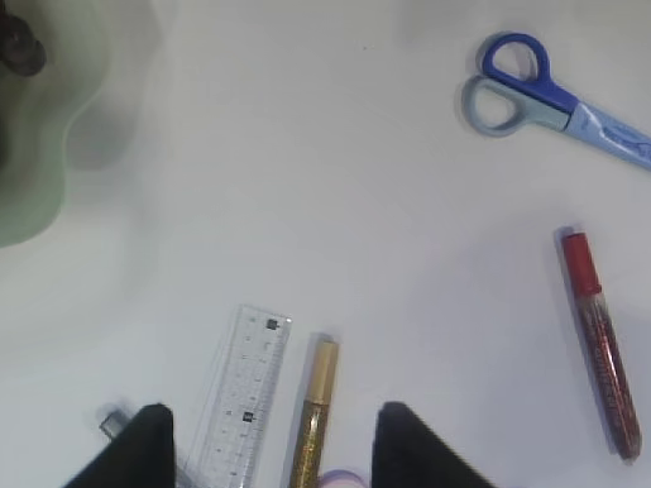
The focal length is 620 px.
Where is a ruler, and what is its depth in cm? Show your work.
Position in the image: (221, 462)
Opposite edges: (194, 454), (253, 469)
Size in the image = √((253 - 194)² + (469 - 454)²) = 61 px
Physical size ≈ 3.2 cm
Distance from the camera = focal length × physical size / size in the image = 620 × 3.2 / 61 = 32.5 cm
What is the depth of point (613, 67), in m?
0.334
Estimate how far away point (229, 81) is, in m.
0.319
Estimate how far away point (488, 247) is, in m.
0.337
